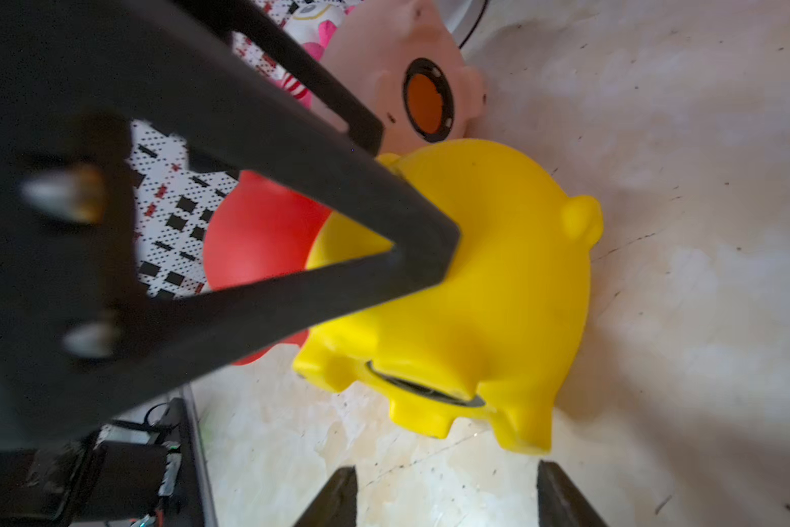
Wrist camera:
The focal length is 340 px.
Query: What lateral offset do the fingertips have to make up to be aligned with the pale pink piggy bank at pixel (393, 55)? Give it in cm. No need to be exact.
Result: 3 cm left.
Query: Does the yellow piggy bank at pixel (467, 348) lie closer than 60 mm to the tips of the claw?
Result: Yes.
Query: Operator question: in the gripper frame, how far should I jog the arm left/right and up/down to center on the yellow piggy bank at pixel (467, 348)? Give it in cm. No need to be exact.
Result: 1 cm right, 3 cm up.
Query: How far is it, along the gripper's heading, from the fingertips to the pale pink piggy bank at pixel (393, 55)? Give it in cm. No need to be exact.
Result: 16 cm.
